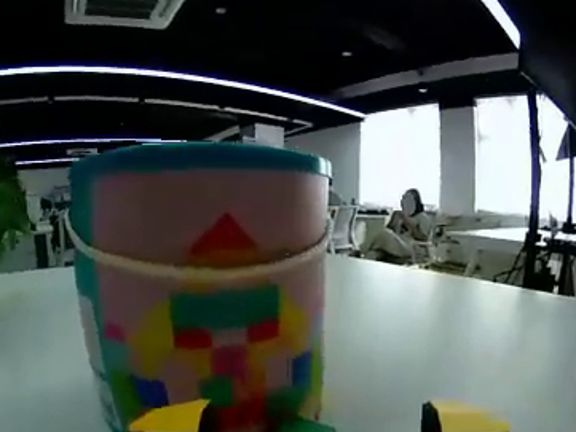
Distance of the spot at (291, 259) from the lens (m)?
Around 0.187 m
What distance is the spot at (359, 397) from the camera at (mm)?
Around 263 mm
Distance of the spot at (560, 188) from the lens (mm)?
Around 3302 mm
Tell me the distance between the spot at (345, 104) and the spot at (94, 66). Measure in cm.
Around 391.6 cm
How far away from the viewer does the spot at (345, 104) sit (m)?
Around 5.431 m
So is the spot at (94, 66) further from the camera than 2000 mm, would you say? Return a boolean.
True
